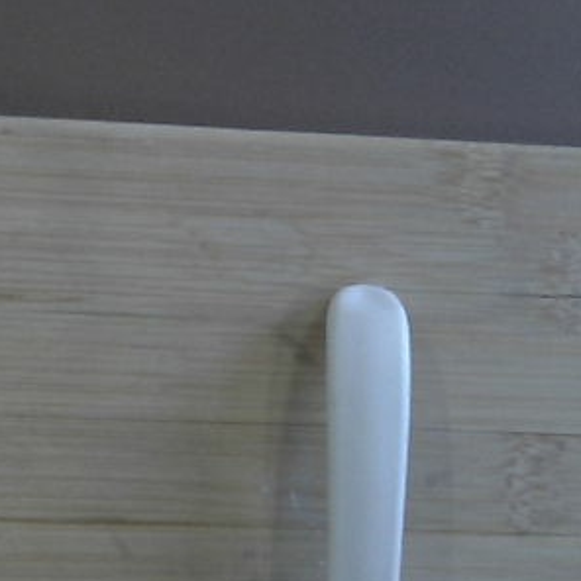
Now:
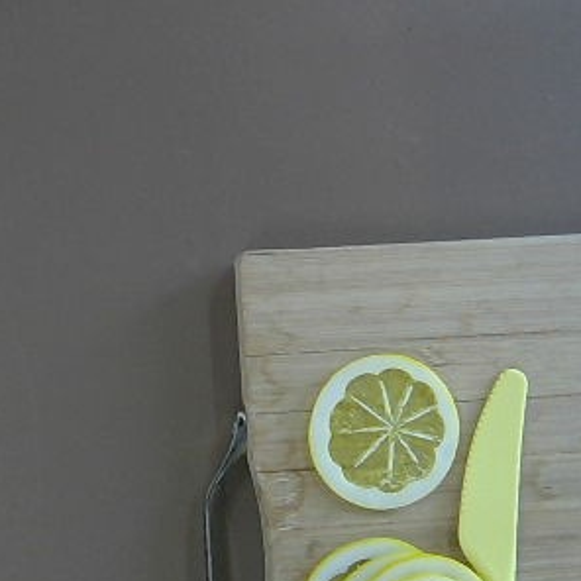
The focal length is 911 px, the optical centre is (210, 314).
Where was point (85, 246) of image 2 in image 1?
out of view
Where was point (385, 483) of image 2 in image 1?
out of view
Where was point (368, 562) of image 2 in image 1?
out of view
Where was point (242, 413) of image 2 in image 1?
out of view
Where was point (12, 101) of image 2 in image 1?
out of view
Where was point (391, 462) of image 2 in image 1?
out of view
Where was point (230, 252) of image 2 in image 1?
out of view
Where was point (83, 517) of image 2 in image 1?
out of view
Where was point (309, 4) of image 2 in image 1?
out of view
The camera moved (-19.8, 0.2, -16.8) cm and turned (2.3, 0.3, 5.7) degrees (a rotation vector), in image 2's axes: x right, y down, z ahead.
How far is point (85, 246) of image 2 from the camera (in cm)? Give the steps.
In image 1: out of view, so can't triangulate
Depth ≈ 36.1 cm
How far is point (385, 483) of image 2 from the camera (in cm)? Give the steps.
In image 1: out of view, so can't triangulate
Depth ≈ 34.7 cm
